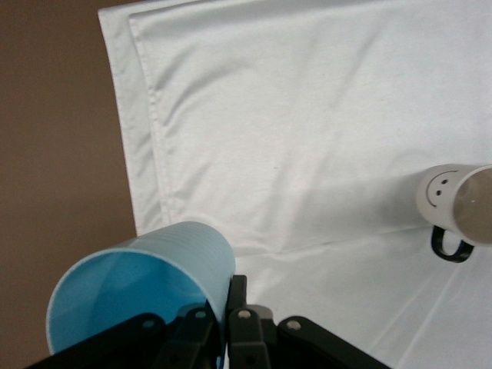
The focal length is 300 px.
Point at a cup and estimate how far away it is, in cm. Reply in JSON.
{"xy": [453, 191], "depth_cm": 33.3}
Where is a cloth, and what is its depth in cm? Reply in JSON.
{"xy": [286, 123], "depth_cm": 41.1}
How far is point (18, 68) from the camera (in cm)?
42.0
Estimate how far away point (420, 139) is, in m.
0.41
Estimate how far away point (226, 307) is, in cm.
13.1
